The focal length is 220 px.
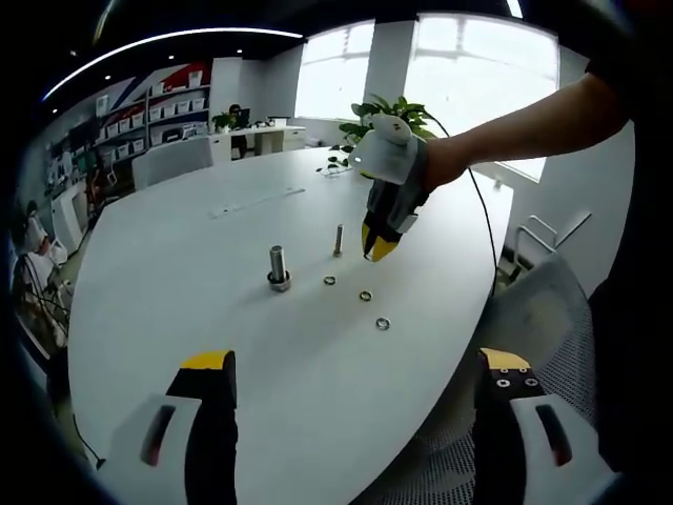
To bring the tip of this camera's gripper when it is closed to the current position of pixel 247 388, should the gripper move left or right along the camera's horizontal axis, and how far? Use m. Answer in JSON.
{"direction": "left", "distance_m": 0.111}

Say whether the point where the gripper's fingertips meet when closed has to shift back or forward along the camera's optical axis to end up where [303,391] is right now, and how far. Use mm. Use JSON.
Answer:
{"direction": "forward", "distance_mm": 82}

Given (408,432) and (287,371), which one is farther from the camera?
(287,371)

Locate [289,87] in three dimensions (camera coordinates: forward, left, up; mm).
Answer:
(3206, 1141, 3222)

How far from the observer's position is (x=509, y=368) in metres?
0.073

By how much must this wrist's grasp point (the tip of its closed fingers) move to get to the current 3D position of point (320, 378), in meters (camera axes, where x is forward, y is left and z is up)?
(0.098, 0.036, -0.072)

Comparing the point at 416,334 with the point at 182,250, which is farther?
the point at 182,250

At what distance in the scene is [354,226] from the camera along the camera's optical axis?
493 mm

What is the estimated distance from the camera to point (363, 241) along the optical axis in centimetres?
33.8

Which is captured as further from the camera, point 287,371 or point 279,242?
point 279,242

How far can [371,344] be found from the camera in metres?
0.257

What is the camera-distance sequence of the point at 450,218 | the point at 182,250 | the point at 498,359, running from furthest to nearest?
the point at 450,218
the point at 182,250
the point at 498,359

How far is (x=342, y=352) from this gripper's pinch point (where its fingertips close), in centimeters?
13.9

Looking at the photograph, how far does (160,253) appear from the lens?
0.334 m

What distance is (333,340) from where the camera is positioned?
257 mm

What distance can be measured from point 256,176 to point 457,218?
28.71 inches

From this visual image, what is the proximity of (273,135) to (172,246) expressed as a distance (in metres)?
3.046

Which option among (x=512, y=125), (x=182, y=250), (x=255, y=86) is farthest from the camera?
(x=255, y=86)

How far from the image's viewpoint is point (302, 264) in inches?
14.42

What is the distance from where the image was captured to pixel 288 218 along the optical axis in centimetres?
49.6

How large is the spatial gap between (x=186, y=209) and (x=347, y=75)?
3.341 meters

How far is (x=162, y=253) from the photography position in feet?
1.101

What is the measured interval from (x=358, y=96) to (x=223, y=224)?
10.367 ft

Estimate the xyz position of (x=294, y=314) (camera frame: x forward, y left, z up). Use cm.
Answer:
(28.1, 7.2, -7.4)

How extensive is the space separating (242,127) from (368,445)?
3.943 metres

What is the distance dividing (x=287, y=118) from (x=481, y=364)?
4.077m

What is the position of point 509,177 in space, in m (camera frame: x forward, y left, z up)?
(1.788, -1.679, 0.846)
